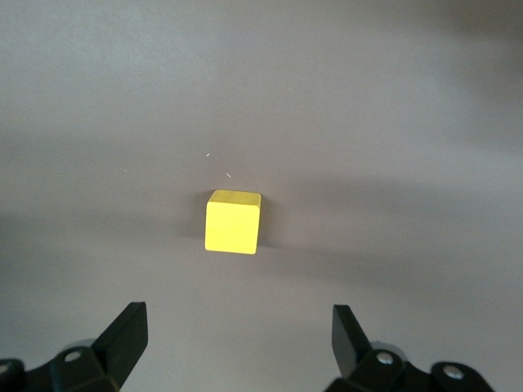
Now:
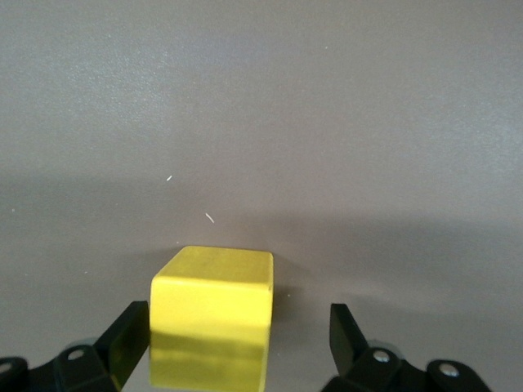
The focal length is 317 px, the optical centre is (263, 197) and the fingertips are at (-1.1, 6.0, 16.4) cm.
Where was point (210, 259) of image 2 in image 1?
[230, 195]
